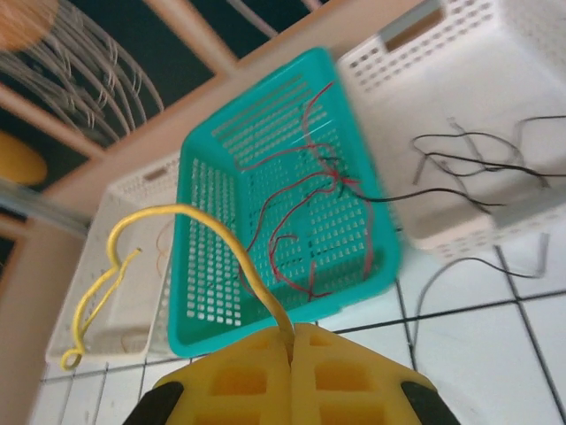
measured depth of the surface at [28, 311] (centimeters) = 75.3
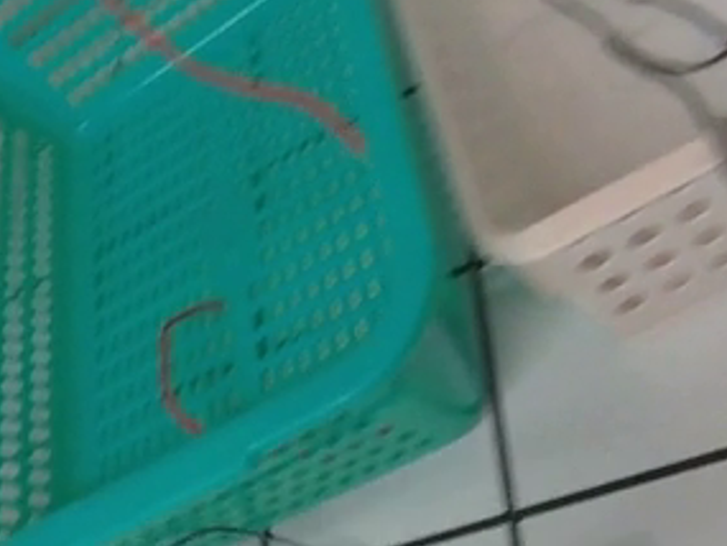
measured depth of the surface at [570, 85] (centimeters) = 38.7
